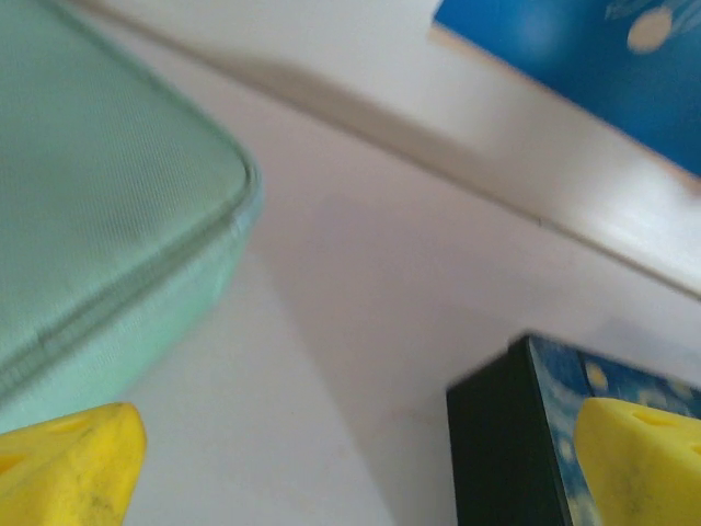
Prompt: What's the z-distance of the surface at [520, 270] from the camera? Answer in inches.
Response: 18.5 inches from the camera.

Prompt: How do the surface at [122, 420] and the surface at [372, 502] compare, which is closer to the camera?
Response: The surface at [122, 420] is closer.

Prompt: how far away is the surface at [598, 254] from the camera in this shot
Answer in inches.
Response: Depth: 22.5 inches.

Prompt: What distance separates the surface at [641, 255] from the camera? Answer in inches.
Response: Roughly 24.5 inches.

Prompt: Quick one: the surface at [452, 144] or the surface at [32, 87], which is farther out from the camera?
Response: It would be the surface at [452, 144].

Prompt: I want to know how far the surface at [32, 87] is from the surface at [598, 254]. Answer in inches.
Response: Just about 24.1 inches.

